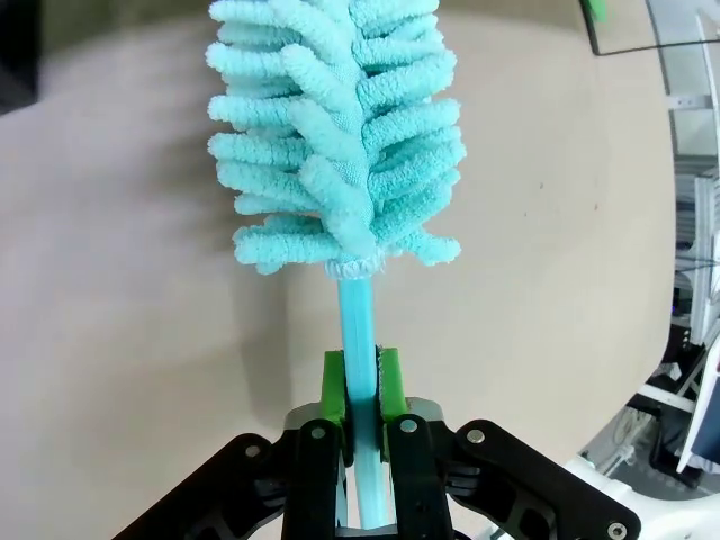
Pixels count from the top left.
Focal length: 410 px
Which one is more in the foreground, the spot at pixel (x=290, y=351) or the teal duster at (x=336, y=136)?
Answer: The teal duster at (x=336, y=136)
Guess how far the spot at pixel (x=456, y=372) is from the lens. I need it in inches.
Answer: 9.9 inches
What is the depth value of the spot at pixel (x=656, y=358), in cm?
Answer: 44.7 centimetres
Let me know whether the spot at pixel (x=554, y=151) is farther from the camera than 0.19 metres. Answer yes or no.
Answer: Yes
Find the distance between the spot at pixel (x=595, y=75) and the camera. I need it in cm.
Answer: 27.9 centimetres
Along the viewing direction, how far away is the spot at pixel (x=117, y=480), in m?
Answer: 0.159 metres
